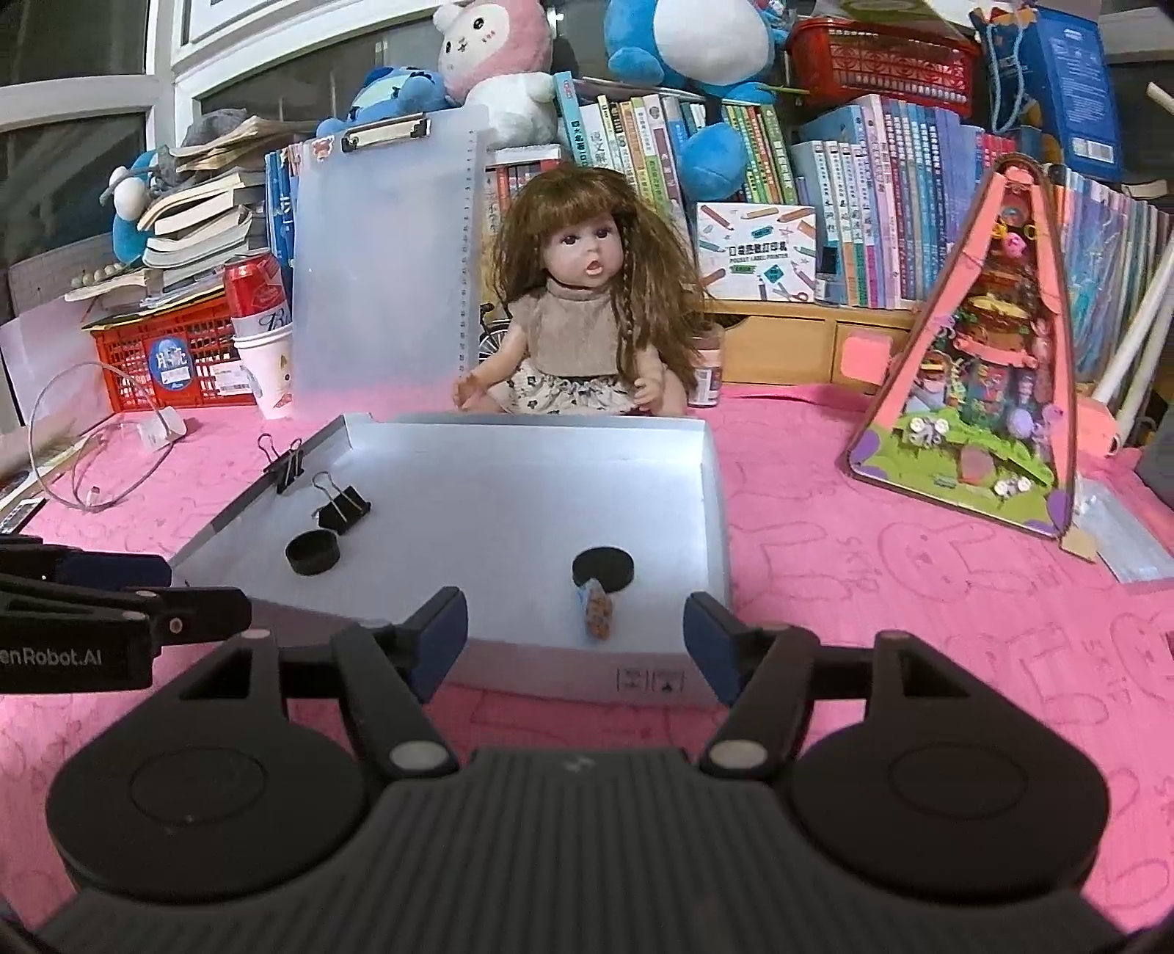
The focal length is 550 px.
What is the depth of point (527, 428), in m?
0.410
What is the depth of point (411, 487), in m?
0.376
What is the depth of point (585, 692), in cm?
21.3
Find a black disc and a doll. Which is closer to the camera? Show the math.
Black disc: at (605, 564), depth ≈ 29.0 cm
Doll: at (596, 279), depth ≈ 42.7 cm
Comparison: 29.0 < 42.7
Closer to the camera: black disc
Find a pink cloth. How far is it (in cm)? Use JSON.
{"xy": [833, 555], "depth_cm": 29.6}
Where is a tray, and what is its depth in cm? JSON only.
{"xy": [486, 508], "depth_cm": 35.3}
